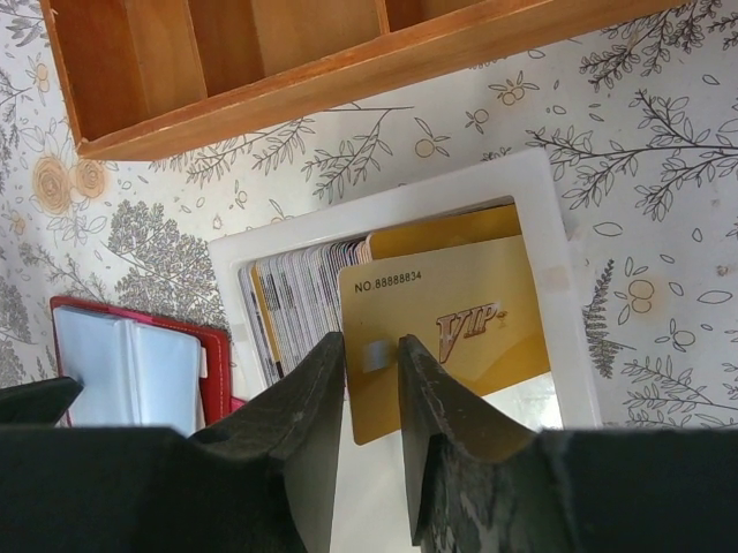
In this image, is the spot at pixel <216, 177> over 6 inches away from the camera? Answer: yes
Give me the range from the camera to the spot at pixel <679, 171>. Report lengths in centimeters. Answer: 18.0 centimeters
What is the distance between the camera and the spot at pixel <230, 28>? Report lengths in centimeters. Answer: 22.4 centimeters
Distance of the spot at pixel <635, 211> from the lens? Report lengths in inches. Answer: 7.4 inches
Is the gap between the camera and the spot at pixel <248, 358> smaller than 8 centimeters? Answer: no
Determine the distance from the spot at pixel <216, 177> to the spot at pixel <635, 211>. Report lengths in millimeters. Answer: 206 millimeters
